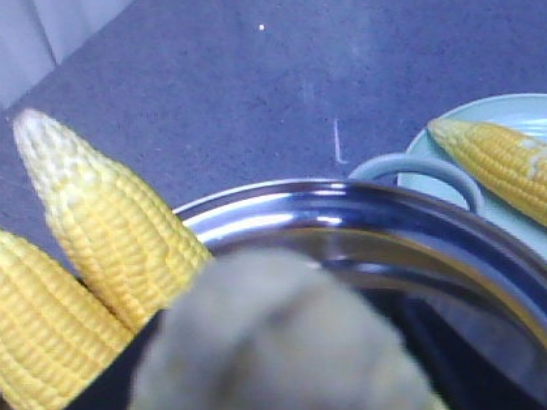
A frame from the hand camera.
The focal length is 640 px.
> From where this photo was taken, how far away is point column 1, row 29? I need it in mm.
Approximately 586 millimetres.
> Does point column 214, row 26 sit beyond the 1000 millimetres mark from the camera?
No.
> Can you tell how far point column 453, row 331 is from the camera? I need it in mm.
Approximately 108 millimetres.
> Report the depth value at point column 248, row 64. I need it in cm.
Approximately 61.6 centimetres.
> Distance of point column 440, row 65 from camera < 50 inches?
Yes.
